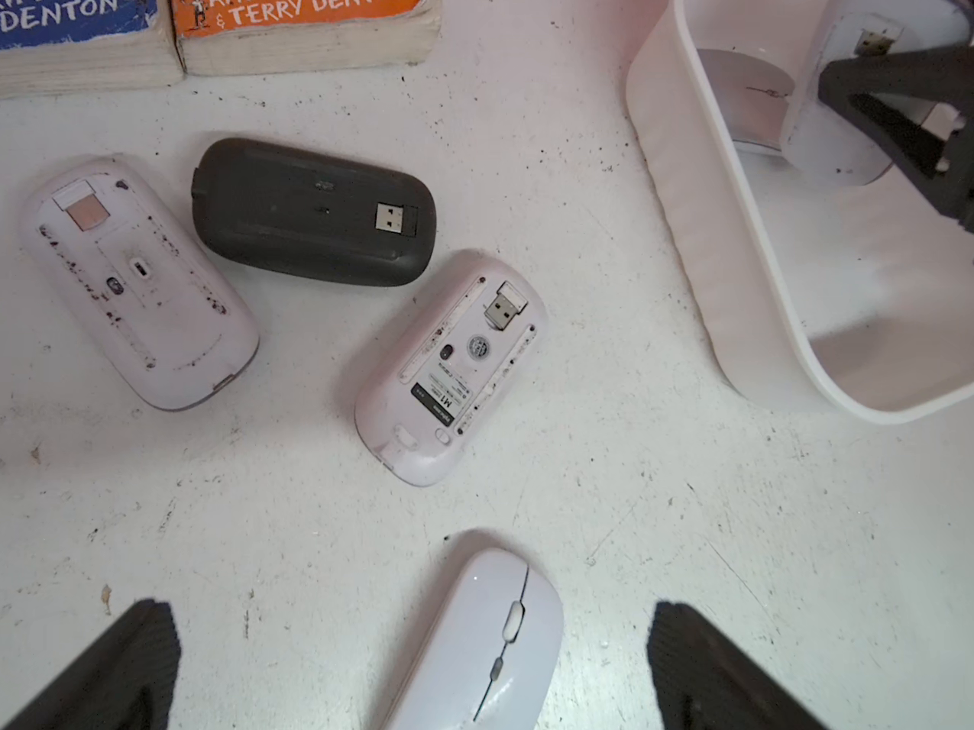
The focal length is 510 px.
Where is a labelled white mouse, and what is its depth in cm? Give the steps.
Pixel: (169, 321)
Edge pixels: (53, 180), (222, 387)
Span in the image = sqrt((222 - 53)^2 + (387 - 180)^2) = 267 px
Physical span: about 11.0 cm
Depth = focal length * physical span / span in the image = 510 * 11.0 / 267 = 21.0 cm
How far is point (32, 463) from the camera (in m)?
0.213
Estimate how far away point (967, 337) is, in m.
0.280
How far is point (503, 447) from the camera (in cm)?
26.0
